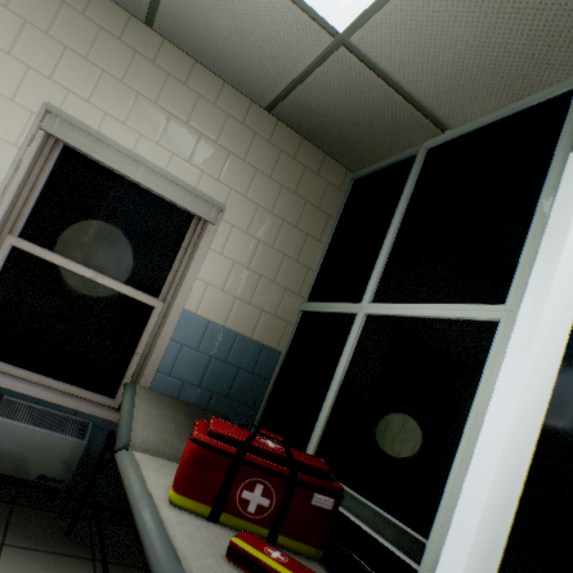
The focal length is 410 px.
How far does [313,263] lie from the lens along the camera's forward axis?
3.57 meters

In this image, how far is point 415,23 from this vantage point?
7.50 ft

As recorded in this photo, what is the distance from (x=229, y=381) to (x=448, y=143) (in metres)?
2.27

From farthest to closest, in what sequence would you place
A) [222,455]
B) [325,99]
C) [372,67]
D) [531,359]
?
[325,99] > [372,67] > [222,455] > [531,359]

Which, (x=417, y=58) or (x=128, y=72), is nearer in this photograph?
(x=417, y=58)

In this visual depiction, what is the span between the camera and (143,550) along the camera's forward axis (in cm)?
133

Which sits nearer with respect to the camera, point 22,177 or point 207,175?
point 22,177

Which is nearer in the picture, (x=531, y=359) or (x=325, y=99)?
(x=531, y=359)

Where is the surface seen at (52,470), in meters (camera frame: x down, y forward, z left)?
(1.18, 2.42, 1.50)

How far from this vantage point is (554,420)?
0.81 meters

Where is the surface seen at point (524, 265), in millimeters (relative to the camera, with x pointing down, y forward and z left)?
(-81, 1974, -1056)

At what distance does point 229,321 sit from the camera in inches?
125

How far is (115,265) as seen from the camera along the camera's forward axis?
2.95 metres

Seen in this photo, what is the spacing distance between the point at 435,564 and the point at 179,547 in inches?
41.6

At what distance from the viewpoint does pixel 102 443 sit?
2686mm

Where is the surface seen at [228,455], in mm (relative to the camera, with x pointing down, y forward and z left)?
(687, 1604, 241)

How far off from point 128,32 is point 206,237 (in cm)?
147

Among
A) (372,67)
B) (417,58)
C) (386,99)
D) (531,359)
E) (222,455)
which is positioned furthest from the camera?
(386,99)

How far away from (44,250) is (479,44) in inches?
110

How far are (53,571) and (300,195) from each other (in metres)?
3.05

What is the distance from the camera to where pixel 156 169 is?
2878 mm

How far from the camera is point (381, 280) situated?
2811mm

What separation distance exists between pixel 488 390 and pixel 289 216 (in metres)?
2.12
